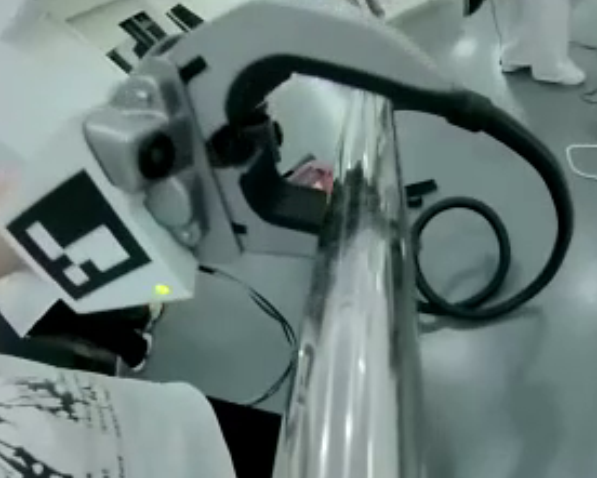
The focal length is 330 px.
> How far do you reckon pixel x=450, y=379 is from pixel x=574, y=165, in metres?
1.008
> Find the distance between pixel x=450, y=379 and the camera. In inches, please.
35.4
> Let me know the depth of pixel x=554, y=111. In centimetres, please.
131.4
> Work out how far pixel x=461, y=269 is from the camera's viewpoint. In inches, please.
44.2
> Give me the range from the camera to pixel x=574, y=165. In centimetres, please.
108.8
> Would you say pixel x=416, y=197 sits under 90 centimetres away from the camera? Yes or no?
no
